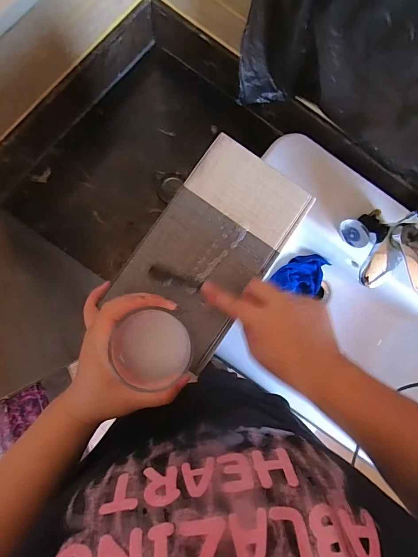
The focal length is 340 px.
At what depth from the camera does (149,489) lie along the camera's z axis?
213 mm

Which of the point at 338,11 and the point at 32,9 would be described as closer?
the point at 338,11

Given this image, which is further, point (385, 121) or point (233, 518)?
point (385, 121)

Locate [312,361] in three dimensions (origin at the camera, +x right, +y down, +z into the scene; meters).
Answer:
(0.096, 0.077, 0.311)

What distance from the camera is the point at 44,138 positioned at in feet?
2.189

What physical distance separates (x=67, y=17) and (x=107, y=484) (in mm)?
655

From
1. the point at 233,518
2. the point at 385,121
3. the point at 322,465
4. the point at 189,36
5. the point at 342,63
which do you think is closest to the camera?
the point at 233,518

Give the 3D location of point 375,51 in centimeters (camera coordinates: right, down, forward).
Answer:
(21.7, -29.6, 43.7)

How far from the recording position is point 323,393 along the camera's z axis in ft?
1.016

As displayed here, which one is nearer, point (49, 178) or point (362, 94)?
point (362, 94)

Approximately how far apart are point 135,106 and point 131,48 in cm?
10.8

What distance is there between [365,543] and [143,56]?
865 millimetres

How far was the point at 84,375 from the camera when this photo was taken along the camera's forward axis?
0.314m

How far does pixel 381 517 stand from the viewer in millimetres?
300

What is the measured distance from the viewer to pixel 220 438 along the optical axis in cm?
27.0

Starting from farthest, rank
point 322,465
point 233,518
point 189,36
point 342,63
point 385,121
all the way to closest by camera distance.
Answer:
point 189,36, point 385,121, point 342,63, point 322,465, point 233,518

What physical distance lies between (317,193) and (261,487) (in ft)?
1.868

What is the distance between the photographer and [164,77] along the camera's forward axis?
0.742 metres

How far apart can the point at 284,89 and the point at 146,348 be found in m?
0.537

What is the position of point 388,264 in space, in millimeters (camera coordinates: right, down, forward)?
(308, -24, 578)

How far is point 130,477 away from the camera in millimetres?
225

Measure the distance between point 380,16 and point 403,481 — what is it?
0.500m

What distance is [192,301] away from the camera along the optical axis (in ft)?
1.238
